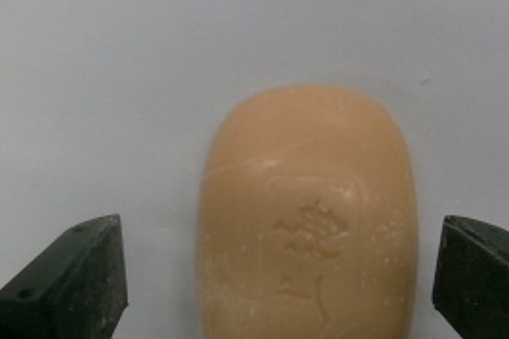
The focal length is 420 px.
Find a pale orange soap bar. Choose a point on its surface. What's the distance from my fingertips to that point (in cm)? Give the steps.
Where the fingertips would meet: pixel (279, 240), depth ~ 11.2 cm
Pale orange soap bar: pixel (307, 227), depth ~ 9.5 cm
Ahead = object depth - fingertip depth = 9.5 - 11.2 = -1.7 cm
Right of the fingertips ~ 0.5 cm
Down from the fingertips ~ -0.4 cm
Total distance = sqrt(ahead**2 + right**2 + down**2) = sqrt((-1.7)**2 + 0.5**2 + (-0.4)**2) = 1.8 cm
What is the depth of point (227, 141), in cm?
10.1
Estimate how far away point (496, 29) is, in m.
0.114
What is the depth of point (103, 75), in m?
0.124
